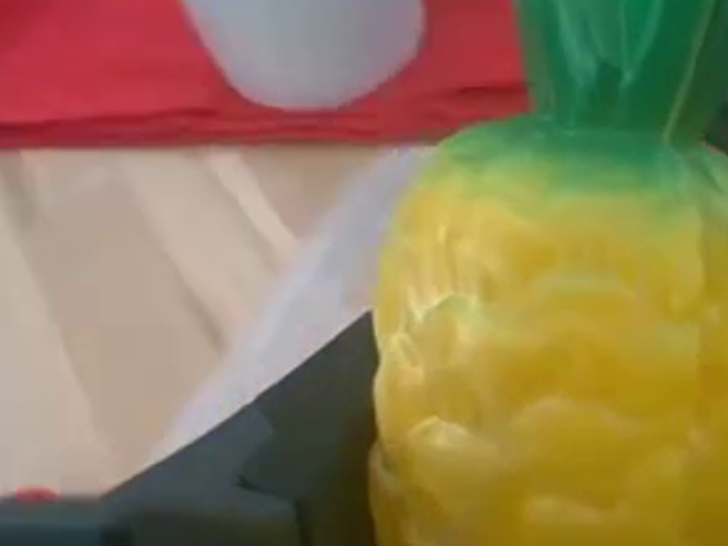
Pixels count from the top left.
the toy pineapple at pixel (590, 400) depth from viewpoint (centimetres):
6.5
the point at (172, 291) depth value (centimetres):
33.0
the point at (80, 224) camera depth (centimetres):
35.6
sensor-to-point at (679, 202) distance (centimetres):
6.7
the point at (204, 311) distance from lens (centimetres):
32.2
